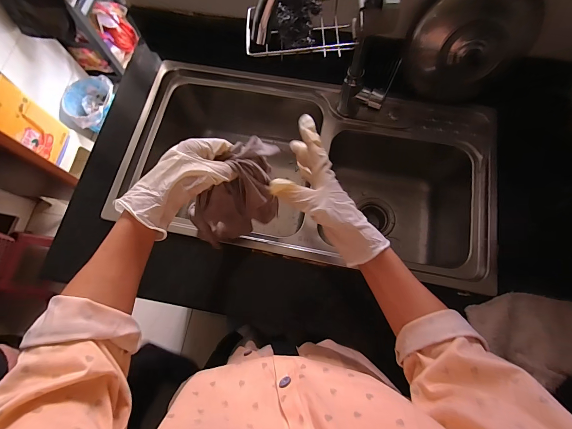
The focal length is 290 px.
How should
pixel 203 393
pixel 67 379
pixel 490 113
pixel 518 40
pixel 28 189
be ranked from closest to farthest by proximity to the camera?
pixel 67 379, pixel 203 393, pixel 518 40, pixel 490 113, pixel 28 189

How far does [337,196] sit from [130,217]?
23.4 cm

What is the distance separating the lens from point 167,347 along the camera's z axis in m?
1.196

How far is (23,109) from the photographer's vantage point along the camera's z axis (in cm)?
107.7

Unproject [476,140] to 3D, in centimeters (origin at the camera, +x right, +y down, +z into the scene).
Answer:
(40.2, -15.7, 61.2)

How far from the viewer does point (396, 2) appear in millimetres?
416

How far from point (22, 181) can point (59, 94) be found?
43.1cm

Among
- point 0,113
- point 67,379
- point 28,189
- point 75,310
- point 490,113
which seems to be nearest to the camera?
point 67,379

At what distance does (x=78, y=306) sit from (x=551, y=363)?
26.10 inches

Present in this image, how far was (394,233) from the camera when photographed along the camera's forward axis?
748 millimetres

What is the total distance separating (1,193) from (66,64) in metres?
0.645

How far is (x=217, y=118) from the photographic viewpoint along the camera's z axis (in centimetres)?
85.2

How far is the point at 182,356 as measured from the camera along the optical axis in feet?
3.969

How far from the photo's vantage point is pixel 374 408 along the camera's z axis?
249mm

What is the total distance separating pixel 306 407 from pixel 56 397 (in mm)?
204

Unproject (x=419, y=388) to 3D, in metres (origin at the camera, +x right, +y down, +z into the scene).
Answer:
(0.133, 0.173, 0.289)

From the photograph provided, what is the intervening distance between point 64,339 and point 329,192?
301 mm

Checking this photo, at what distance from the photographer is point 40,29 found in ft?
3.639

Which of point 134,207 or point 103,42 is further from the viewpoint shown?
point 103,42

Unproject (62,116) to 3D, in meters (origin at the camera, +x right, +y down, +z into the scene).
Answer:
(-1.025, -0.449, 1.330)

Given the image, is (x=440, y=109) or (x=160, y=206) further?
(x=440, y=109)

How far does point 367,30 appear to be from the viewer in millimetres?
437

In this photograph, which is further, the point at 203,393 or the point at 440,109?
the point at 440,109
